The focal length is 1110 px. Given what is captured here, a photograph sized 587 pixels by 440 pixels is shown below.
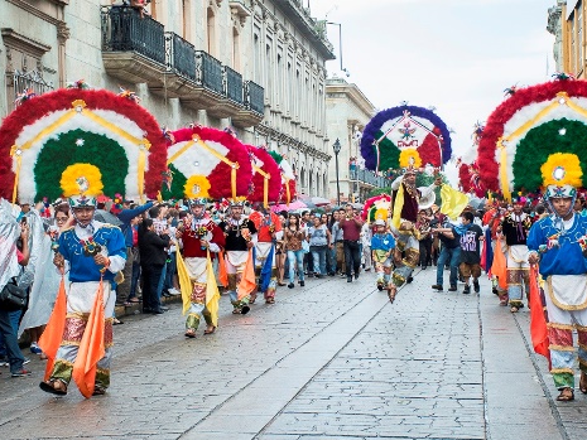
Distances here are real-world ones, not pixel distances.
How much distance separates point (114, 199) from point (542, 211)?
644 cm

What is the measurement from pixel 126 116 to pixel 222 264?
6.17 meters

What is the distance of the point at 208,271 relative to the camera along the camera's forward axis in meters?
14.6

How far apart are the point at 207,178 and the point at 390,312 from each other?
3490 mm

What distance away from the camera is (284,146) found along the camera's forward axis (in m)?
47.9

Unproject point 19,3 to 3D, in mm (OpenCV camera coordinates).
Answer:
(-5027, -3986, 20579)

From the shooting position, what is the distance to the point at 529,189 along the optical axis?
1051 centimetres

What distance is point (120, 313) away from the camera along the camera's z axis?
1783 centimetres

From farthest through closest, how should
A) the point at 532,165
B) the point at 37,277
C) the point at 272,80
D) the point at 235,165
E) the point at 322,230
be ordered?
1. the point at 272,80
2. the point at 322,230
3. the point at 235,165
4. the point at 37,277
5. the point at 532,165

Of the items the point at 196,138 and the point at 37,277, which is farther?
the point at 196,138

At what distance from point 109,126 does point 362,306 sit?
8.13m

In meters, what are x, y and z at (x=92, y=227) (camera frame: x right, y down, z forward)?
(-1.85, 0.07, 10.31)

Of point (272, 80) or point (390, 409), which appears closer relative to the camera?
point (390, 409)

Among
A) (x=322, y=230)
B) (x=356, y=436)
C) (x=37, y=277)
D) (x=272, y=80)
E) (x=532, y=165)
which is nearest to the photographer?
(x=356, y=436)

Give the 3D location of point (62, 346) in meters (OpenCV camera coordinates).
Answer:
(-2.04, 1.11, 9.88)

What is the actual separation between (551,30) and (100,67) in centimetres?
4061

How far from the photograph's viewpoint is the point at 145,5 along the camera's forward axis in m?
26.4

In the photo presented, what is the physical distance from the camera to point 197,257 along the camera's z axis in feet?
48.2

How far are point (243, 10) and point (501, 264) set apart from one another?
2323 centimetres

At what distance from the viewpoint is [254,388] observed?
32.1 ft

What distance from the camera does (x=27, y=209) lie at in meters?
13.5

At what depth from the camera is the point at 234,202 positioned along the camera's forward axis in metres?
17.4

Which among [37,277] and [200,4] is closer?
[37,277]
